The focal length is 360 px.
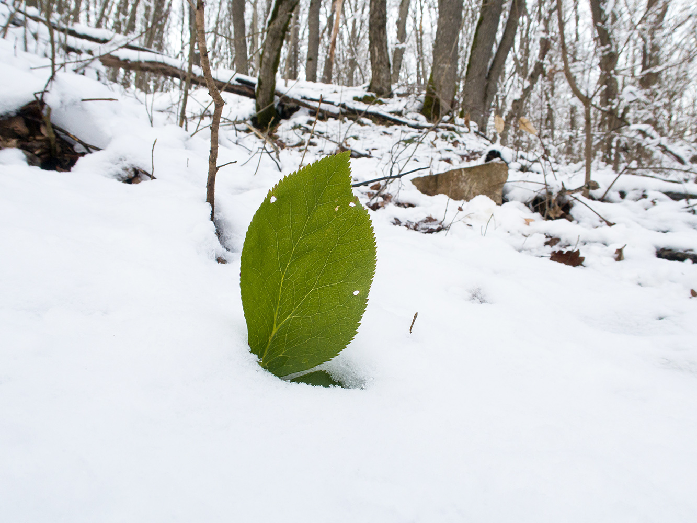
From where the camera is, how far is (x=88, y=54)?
13.1 feet

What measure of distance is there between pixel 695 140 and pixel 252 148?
4.91m

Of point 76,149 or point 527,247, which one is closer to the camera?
point 76,149

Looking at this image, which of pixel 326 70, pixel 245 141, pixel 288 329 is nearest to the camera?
pixel 288 329

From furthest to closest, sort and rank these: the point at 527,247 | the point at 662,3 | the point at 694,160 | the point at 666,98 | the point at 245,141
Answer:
the point at 666,98 > the point at 662,3 > the point at 694,160 > the point at 245,141 > the point at 527,247

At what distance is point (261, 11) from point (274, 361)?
17.0m

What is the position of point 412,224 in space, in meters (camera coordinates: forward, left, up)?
(2.23, -0.39, 0.23)

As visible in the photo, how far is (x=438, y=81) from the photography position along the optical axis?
5.20 m

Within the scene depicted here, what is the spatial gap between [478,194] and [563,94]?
1291cm

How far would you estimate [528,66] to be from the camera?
8.84 m

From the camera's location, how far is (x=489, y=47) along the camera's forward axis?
21.0 ft

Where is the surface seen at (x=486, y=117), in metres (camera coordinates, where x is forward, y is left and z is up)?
(6.53, -2.49, 2.60)

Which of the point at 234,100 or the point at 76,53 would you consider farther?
the point at 234,100

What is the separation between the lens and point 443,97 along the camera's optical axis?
18.6 feet

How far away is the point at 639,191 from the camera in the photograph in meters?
2.88

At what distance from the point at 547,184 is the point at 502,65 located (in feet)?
17.5

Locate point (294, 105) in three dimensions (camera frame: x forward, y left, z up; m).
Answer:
(4.68, 0.70, 2.01)

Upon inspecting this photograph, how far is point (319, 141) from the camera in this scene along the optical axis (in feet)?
13.5

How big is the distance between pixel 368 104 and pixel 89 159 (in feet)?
15.9

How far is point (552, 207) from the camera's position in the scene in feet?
8.50

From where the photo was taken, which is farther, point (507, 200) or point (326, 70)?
point (326, 70)

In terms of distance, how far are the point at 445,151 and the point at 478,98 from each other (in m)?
3.15

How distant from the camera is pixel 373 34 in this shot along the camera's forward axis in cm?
626
